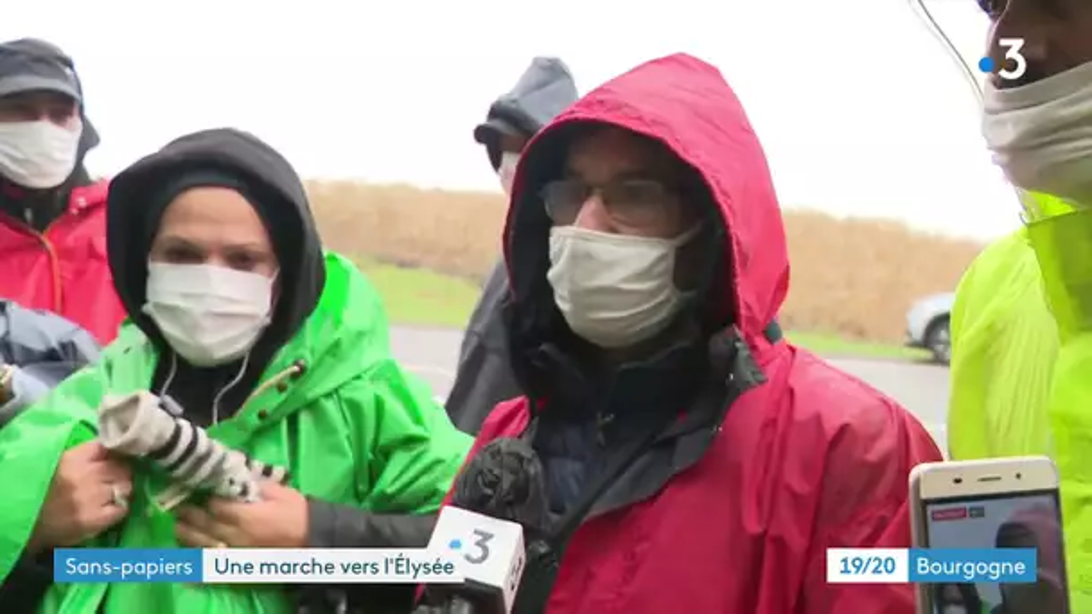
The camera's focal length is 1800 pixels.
[request] Camera-to-surgical mask at x=615, y=284 range?
[reply] The surgical mask at x=615, y=284 sits about 1.74 meters away.
[request] Find the distance between the black-framed eyeglasses at x=613, y=198 and the camera.
[reply] Maybe 1.76 meters.
[request] Need to know how long the black-framed eyeglasses at x=613, y=198 is before moving on.
[reply] My estimate is 0.13 meters.
